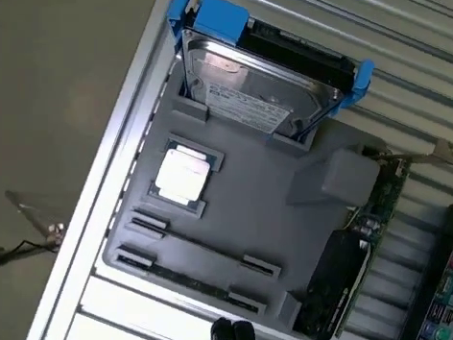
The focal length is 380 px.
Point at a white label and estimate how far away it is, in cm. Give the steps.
Position in the image: (227, 102)
Opposite edges: (206, 94), (280, 123)
Size in the image = √((280 − 206)² + (123 − 94)²) = 79 px
Physical size ≈ 6.1 cm
Depth = focal length × physical size / size in the image = 380 × 6.1 / 79 = 29.3 cm
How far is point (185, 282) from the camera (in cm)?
33.9
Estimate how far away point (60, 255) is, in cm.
36.4
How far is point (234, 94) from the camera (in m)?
0.267
